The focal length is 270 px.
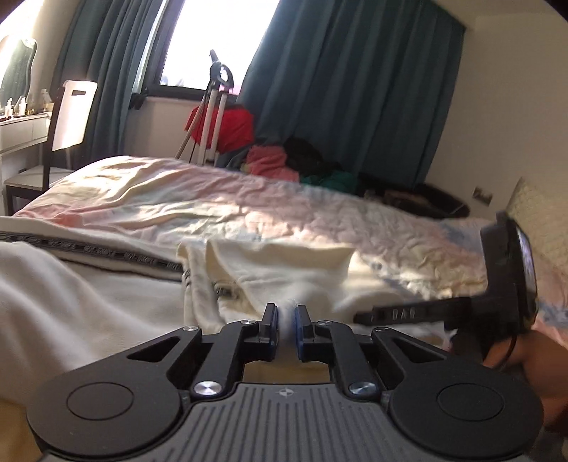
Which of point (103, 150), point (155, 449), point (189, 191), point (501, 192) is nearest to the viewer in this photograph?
point (155, 449)

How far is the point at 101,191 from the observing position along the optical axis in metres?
0.446

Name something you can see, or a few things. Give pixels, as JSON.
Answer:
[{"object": "cream white garment", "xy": [106, 295]}, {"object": "white chair", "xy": [67, 121]}]

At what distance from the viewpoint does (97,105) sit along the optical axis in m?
1.347

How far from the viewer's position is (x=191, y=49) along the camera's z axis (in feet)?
4.778

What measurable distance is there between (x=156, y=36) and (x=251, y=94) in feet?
3.081

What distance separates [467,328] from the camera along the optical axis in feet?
0.644

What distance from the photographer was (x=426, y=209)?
1.343 m

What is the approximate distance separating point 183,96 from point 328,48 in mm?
1082

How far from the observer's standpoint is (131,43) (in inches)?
47.26

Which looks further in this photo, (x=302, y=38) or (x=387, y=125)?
(x=387, y=125)

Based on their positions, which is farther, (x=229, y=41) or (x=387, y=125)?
(x=387, y=125)

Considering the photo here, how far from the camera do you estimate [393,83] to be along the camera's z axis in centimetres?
161.2

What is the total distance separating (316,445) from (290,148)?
5.698ft

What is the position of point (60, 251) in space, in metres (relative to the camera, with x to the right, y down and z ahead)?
(-0.271, 0.006, 0.236)

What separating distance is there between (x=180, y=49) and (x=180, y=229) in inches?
72.40

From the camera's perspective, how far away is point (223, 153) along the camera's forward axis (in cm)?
144.4

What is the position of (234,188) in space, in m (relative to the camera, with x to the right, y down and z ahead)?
(-0.129, -0.149, 0.664)
